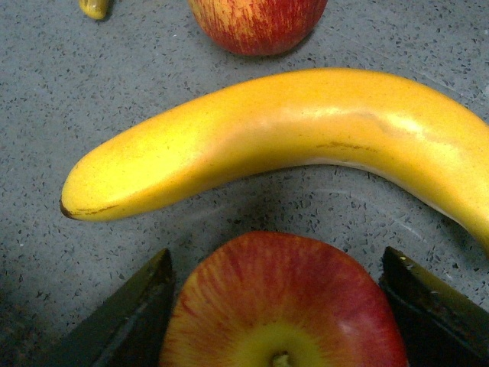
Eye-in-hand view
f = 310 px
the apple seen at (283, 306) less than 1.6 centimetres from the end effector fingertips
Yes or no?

no

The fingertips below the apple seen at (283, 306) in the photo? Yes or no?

no

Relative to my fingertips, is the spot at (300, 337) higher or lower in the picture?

lower

